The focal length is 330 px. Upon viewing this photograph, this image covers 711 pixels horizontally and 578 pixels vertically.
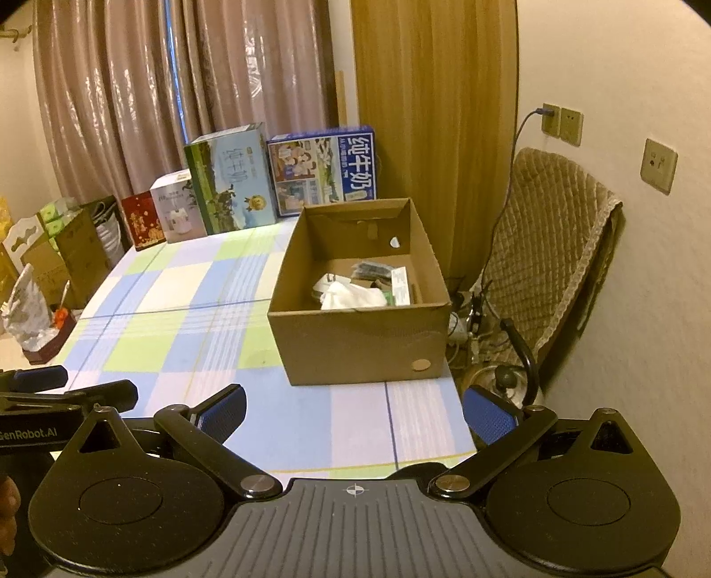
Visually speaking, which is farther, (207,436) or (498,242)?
(498,242)

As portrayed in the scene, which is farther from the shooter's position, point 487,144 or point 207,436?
point 487,144

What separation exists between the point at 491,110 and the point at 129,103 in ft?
5.744

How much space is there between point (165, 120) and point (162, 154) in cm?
19.6

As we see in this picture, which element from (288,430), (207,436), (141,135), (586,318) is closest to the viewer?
(207,436)

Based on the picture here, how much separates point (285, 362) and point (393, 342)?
0.142 meters

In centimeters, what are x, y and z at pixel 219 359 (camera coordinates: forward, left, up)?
(50.4, 21.9, -8.5)

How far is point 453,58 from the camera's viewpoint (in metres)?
0.717

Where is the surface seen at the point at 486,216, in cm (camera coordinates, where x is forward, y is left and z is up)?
(106.0, -45.6, 31.5)

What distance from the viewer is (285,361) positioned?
0.420 m

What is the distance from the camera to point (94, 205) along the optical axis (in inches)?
54.44

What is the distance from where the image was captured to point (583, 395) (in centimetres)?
73.7

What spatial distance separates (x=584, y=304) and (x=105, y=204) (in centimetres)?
217.3

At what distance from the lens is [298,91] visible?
4.654 ft

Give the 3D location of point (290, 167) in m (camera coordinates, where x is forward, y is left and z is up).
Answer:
(0.811, 0.169, 0.368)

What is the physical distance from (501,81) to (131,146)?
1.794 m

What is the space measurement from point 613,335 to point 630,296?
110 millimetres

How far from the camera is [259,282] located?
2.181 feet

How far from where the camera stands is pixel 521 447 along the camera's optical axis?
6.7cm

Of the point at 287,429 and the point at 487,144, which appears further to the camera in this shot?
the point at 487,144

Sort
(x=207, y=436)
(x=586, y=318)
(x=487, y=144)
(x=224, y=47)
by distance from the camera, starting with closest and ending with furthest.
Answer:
(x=207, y=436), (x=586, y=318), (x=487, y=144), (x=224, y=47)

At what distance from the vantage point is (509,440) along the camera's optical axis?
0.070 metres

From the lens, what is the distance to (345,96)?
103.3 centimetres
